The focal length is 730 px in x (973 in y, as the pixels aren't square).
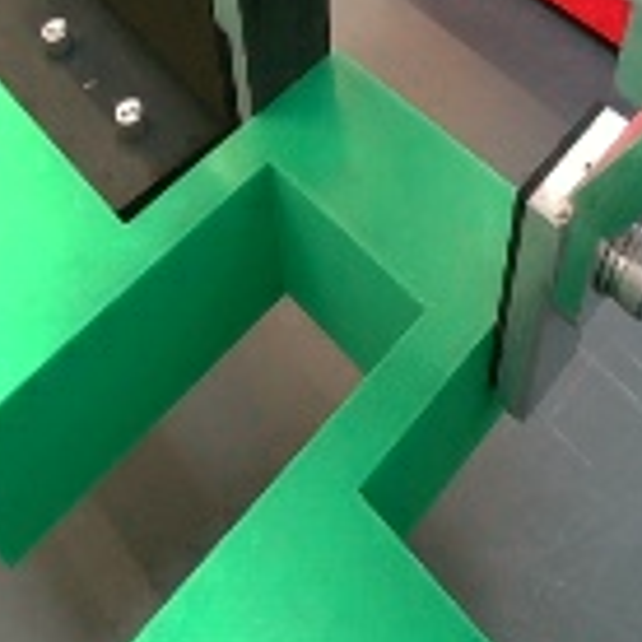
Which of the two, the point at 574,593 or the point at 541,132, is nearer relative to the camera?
the point at 574,593

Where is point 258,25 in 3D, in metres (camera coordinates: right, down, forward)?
(-0.013, -0.046, 0.155)

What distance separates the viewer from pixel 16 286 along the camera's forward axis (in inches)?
5.73

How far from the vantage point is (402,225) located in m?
0.145

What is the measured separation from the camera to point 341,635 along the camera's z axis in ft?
0.347

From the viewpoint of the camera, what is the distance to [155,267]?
146 millimetres

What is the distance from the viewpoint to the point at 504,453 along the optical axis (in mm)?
195

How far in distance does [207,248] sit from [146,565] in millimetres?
70

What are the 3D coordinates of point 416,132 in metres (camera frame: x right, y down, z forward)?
(0.021, -0.030, 0.158)

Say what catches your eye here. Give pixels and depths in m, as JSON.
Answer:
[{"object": "black fixture", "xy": [81, 11], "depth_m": 0.294}]

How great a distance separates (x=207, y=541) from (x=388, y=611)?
0.091 m

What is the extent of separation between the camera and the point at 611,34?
26.9cm

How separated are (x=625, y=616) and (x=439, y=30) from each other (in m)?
0.183

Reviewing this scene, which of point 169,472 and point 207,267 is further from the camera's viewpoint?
point 169,472

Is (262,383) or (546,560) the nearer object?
(546,560)

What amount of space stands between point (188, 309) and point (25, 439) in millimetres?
38

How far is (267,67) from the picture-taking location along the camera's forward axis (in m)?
0.162

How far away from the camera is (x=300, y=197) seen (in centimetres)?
15.3
